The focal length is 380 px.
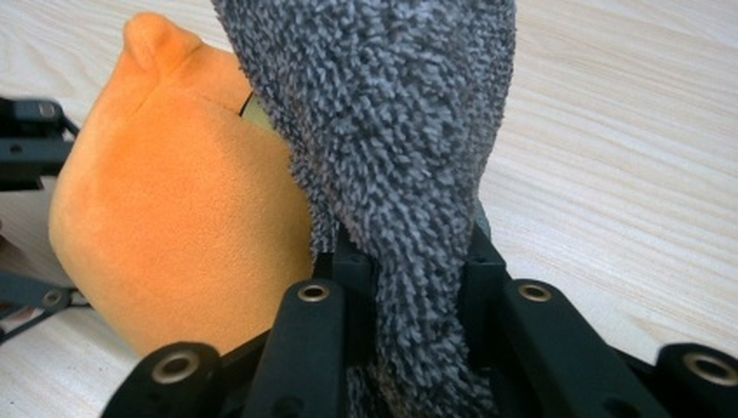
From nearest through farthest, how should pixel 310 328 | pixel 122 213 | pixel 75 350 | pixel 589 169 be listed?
pixel 310 328, pixel 122 213, pixel 75 350, pixel 589 169

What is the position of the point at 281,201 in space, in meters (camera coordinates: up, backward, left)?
(0.002, -0.121, 0.028)

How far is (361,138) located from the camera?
76 mm

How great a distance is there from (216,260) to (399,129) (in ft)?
0.276

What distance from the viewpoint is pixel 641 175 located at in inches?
8.72

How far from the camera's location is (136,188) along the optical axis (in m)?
0.129

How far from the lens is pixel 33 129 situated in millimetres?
162

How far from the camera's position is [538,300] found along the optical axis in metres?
0.070

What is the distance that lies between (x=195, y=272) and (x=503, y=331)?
0.294 ft

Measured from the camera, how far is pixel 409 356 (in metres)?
0.074

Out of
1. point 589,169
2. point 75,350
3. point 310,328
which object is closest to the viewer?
point 310,328

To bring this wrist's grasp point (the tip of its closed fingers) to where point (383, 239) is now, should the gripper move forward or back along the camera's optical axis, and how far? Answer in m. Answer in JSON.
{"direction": "back", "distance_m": 0.037}

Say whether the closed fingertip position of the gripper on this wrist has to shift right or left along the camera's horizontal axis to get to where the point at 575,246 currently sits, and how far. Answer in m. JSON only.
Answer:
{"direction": "right", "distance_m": 0.102}

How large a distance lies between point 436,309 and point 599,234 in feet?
0.568

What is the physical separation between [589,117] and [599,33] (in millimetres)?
82

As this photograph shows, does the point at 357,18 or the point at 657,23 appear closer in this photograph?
the point at 357,18

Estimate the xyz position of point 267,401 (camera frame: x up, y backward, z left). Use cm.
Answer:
(-2.5, -4.8, 1.3)

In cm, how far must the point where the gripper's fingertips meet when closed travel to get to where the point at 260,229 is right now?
4.5

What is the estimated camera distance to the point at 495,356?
7.4 cm

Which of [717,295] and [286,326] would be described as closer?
[286,326]

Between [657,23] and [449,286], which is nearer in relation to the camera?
[449,286]

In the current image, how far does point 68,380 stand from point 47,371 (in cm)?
1.2

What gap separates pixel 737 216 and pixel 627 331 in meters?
0.100

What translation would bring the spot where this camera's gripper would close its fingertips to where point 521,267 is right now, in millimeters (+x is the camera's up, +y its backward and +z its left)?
(-24, -85, -71)

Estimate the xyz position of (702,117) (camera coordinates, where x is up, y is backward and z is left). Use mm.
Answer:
(58, -240, -214)

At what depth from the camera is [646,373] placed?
63 millimetres

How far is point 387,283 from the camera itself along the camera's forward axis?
76 mm
